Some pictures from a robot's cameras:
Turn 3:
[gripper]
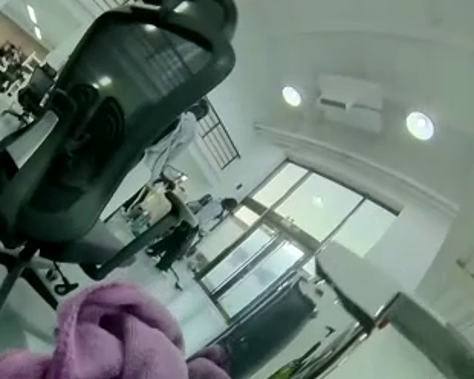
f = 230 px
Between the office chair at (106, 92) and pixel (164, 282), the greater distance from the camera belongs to pixel (164, 282).
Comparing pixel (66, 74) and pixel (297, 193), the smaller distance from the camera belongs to pixel (66, 74).
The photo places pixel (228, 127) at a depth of 6.19m.
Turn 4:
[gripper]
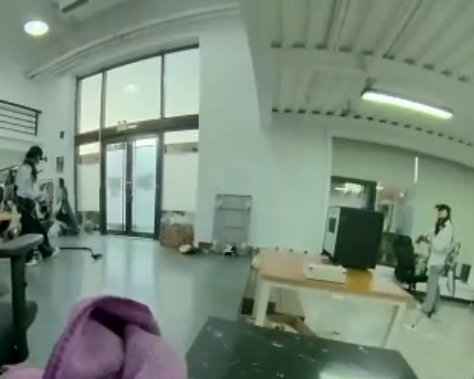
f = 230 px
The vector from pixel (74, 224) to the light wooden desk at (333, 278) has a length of 5.17m.
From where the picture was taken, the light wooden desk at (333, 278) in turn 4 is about 1.47m away.
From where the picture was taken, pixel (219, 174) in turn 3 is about 6.41m away.
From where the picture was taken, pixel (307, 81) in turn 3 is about 5.16m away.
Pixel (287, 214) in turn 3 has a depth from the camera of 5.62m.
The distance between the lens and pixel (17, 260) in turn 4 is 0.42m.
